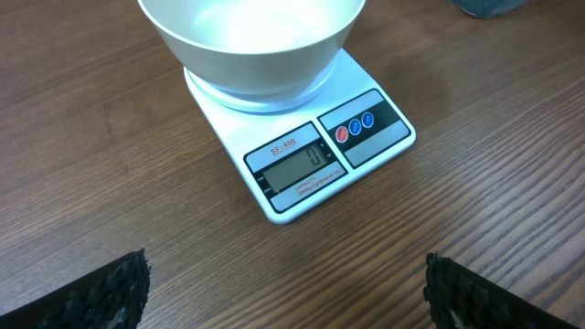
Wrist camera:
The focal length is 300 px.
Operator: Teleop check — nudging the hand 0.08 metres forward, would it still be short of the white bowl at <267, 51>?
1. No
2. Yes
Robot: 2
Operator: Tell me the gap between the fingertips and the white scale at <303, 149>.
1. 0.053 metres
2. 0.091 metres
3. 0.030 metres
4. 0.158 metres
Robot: 4
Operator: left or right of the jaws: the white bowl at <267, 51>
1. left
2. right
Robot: 1
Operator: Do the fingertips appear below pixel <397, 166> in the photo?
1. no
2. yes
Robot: 2
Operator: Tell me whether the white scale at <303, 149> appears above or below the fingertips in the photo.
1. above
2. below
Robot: 1
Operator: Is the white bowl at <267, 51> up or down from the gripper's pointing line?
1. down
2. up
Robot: 2
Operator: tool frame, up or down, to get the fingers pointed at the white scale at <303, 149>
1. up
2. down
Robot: 2
